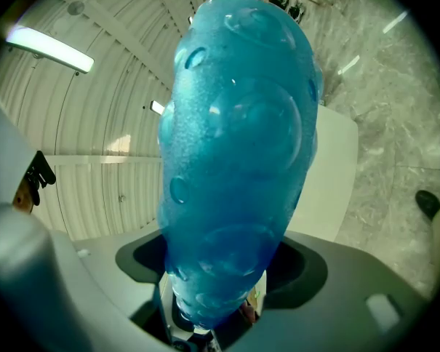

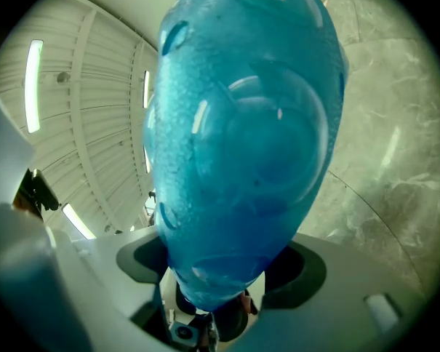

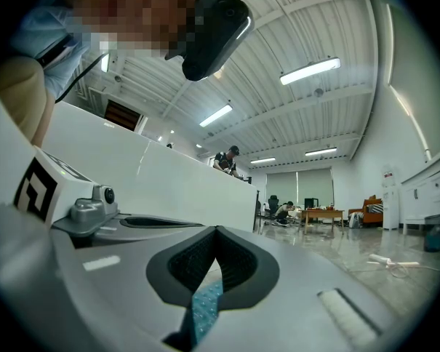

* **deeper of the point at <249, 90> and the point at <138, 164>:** point at <249, 90>
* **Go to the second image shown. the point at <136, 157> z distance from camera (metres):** 3.39
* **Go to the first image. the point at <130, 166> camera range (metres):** 1.52
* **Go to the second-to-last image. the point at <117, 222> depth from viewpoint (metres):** 2.54
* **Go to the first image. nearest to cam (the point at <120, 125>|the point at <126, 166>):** point at <120, 125>
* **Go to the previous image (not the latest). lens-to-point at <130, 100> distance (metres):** 2.31
